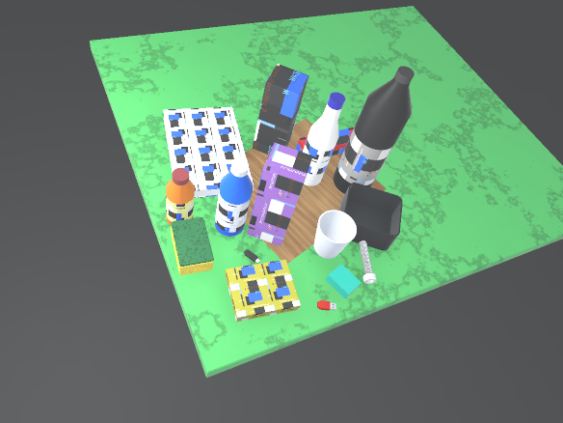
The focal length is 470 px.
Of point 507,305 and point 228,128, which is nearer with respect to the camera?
point 228,128

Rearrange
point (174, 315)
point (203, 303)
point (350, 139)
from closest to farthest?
point (203, 303)
point (350, 139)
point (174, 315)

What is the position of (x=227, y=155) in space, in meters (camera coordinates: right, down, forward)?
(-0.118, -0.120, 1.024)

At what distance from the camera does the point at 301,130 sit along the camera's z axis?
1148mm

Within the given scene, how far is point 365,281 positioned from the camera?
926mm

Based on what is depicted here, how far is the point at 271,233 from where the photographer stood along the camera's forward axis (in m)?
0.921

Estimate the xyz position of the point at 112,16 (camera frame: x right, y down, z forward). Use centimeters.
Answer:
(-83.4, -95.8, 230.8)

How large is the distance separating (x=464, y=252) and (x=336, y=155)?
1.163 feet

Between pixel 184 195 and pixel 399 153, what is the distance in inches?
22.63

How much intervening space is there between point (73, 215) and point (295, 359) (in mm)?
907

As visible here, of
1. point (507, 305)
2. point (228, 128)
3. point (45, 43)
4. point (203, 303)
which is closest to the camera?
point (203, 303)

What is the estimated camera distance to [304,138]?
3.556 feet

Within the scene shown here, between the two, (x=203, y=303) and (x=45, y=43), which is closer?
(x=203, y=303)

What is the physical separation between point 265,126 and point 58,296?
921 millimetres

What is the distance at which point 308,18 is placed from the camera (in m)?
1.431

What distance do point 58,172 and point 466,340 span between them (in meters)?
1.583

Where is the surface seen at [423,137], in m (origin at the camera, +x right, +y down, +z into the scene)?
(0.364, -0.189, 1.218)

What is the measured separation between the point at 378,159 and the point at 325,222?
0.168 meters

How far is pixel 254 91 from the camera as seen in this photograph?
119.8 cm

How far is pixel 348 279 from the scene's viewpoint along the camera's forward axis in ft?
2.985

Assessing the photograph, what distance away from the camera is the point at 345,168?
101.1 cm

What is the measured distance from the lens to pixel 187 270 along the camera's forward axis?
86.1 cm
